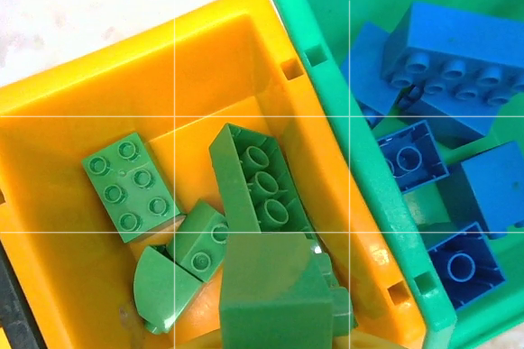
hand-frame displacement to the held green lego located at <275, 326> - 0.2 centimetres to the left, 2.9 centimetres up and 2.3 centimetres back
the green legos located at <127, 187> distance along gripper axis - 9.4 centimetres
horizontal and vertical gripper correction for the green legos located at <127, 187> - 7.8 centimetres to the left and 0.8 centimetres up
